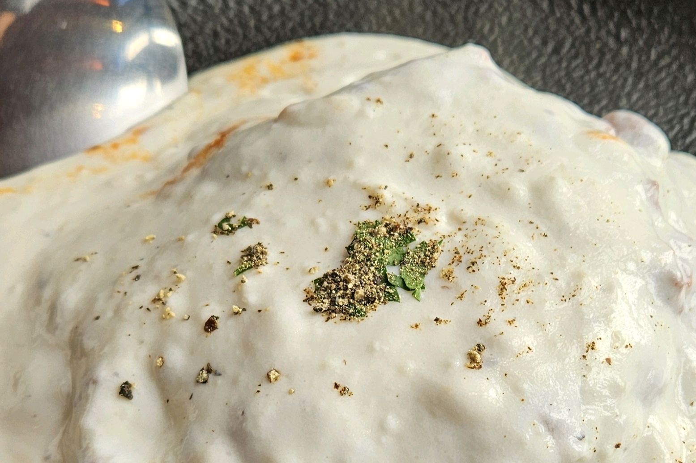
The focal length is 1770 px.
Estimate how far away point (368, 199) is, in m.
0.35
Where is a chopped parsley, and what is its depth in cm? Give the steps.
Location: (375, 270)
Edges: (313, 309), (436, 238)
Size in the image = sqrt((436 - 313)**2 + (309 - 238)**2) = 142 px
True size ~ 2.8 cm
Distance = focal length * true size / size in the image = 1770 * 2.8 / 142 = 34.9 cm
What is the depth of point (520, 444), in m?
0.33
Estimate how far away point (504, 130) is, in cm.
36.2
